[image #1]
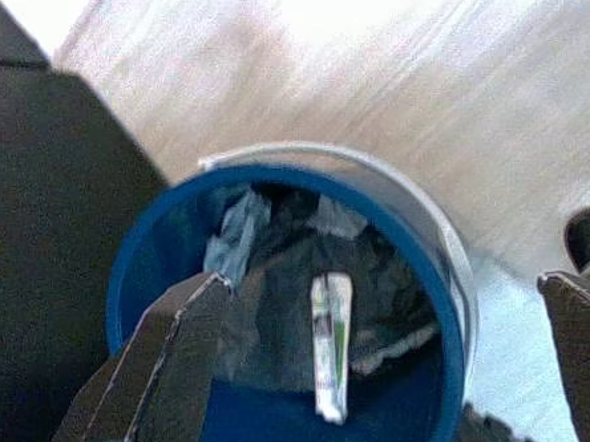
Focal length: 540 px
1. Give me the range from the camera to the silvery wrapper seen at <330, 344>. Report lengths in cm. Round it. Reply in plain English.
It's roughly 55 cm from the lens.
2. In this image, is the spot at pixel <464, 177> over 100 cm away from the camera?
No
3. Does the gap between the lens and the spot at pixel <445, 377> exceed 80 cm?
No
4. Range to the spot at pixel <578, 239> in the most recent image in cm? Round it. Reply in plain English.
54 cm or so.
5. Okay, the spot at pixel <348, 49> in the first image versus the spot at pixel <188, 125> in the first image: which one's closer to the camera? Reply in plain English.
Pretty sure it's the spot at pixel <348, 49> in the first image.
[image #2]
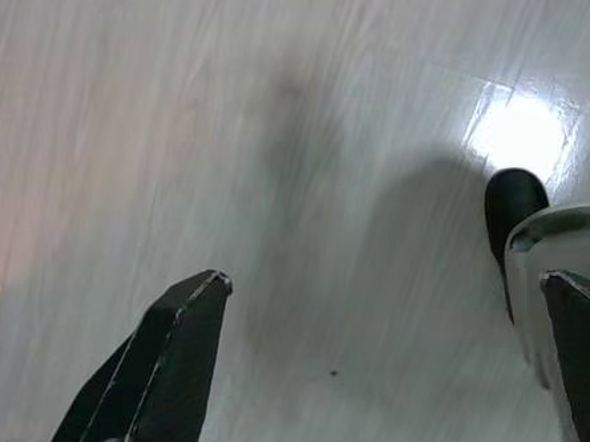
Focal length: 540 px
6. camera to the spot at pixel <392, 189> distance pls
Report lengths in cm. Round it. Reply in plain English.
62 cm or so.
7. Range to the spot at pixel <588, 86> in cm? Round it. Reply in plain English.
It's 56 cm away.
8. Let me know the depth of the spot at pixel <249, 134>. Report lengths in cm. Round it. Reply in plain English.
Its depth is about 66 cm.
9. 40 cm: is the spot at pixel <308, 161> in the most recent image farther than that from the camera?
Yes
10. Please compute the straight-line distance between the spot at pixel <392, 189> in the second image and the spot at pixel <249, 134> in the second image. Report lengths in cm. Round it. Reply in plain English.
Best guess: 19 cm.
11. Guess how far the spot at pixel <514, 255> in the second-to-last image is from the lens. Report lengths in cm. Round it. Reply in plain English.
That's 60 cm.
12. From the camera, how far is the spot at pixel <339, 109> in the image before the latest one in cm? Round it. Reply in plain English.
Looks like 65 cm.
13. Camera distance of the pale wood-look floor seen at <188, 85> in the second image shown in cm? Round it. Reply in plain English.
About 69 cm.
